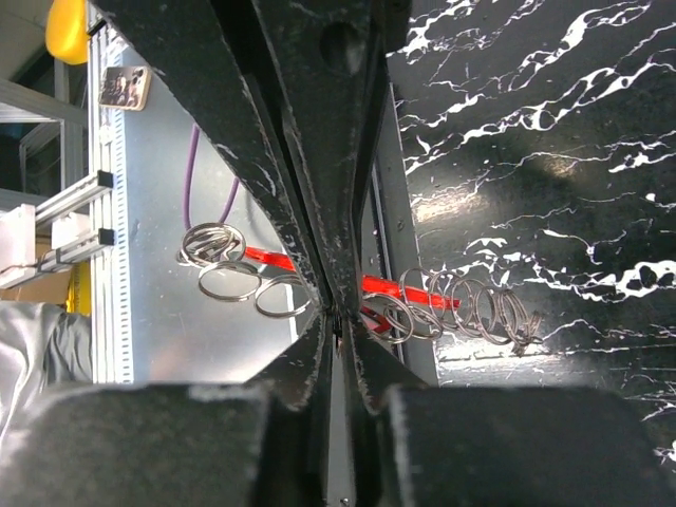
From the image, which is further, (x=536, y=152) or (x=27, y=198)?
(x=27, y=198)

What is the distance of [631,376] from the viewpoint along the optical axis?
316 mm

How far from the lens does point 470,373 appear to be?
1.250ft

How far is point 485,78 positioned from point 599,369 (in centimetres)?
27.8

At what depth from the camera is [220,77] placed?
7.8 cm

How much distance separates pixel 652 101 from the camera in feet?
1.057

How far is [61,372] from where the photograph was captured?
0.922 metres

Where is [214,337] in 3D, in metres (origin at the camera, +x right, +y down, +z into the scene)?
(-0.174, 0.109, 0.564)

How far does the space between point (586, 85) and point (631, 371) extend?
0.237 m

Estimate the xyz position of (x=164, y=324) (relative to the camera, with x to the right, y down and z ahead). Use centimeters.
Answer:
(-27.0, 10.2, 62.6)

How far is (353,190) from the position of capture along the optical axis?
0.097 metres

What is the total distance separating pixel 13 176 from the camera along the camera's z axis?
2351 millimetres

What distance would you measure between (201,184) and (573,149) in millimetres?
477

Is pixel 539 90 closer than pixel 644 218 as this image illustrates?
No

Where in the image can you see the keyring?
(464, 307)

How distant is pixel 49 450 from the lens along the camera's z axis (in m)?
0.031

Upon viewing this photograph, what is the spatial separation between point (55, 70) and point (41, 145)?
43.1cm

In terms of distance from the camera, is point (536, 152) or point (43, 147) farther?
point (43, 147)
